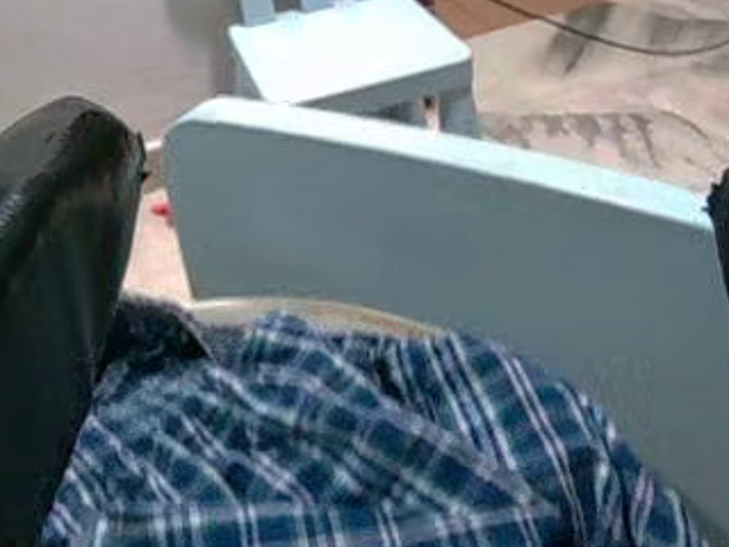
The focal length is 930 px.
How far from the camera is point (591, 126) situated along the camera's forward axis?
1.423 meters

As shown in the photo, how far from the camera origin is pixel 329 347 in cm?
32.2

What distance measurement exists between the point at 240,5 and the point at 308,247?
0.847m

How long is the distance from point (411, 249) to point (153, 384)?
0.503 feet

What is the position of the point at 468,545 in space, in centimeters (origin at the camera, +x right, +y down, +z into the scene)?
(2.8, 7.4, 26.2)

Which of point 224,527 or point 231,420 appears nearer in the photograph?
point 224,527

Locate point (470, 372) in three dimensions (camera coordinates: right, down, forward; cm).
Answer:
(3.8, 3.5, 33.5)

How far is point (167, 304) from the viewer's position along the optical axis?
384mm

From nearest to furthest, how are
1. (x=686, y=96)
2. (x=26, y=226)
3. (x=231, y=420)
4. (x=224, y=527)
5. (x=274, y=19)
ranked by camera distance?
(x=26, y=226)
(x=224, y=527)
(x=231, y=420)
(x=274, y=19)
(x=686, y=96)

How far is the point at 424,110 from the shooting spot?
1.276 metres

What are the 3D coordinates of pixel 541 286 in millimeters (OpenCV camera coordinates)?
(80, 5, 423)

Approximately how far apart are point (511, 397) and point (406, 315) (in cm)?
14.9

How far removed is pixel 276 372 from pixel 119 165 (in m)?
0.230

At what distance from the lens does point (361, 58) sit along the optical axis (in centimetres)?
114.8

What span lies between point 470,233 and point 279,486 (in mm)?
176

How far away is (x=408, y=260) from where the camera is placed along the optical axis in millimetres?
450

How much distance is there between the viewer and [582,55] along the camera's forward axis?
1.576 m

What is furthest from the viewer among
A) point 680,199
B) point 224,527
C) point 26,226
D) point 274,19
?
point 274,19

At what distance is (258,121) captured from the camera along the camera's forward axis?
17.92 inches

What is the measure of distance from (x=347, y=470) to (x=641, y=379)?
18.5 centimetres

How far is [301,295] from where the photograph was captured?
0.494 meters

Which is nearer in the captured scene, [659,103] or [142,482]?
[142,482]

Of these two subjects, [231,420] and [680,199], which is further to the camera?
[680,199]
